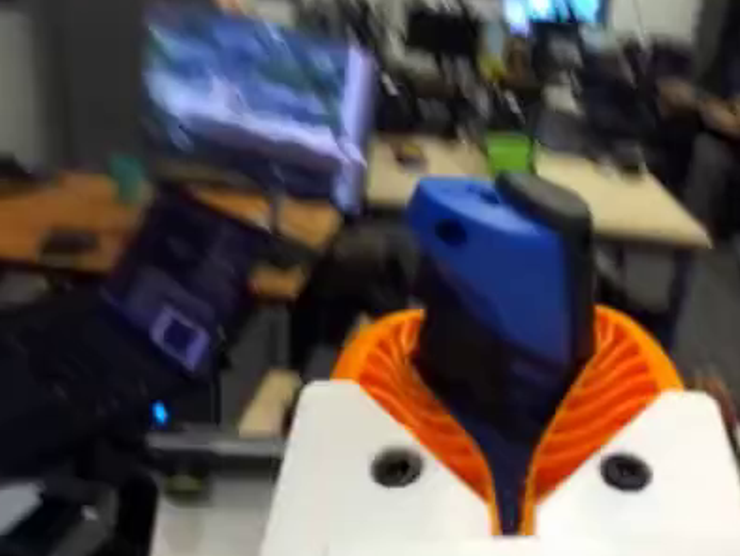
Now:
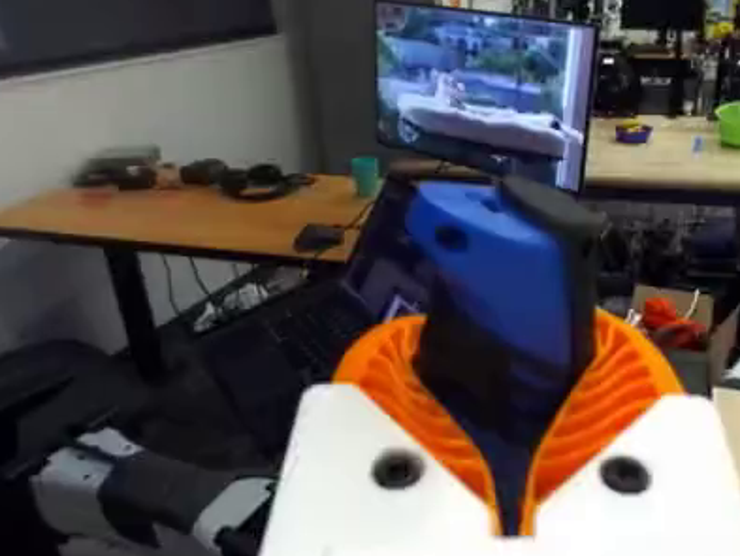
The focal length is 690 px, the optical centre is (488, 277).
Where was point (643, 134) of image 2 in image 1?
[420, 158]
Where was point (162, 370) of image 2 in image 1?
out of view
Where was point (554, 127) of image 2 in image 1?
[337, 145]
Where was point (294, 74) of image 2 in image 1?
[38, 56]
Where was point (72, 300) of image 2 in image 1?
out of view
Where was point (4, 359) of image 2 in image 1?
out of view
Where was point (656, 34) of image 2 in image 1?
[435, 64]
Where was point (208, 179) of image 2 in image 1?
out of view
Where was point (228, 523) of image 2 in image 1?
out of view
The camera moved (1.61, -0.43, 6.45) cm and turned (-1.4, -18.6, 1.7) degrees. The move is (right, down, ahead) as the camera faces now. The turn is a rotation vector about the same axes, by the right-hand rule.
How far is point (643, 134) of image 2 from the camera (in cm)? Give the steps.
Match in image 1: (420, 158)
Lens distortion: small
Without the rotation = (420, 158) rotated by (1.4, 18.6, -1.7) degrees = (643, 137)
Parallax in y = 137 - 134 = 3 px, too small to triangulate
Depth ≈ 250.4 cm
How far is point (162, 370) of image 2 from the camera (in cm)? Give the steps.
Match in image 1: out of view, so can't triangulate
Depth ≈ 254.6 cm
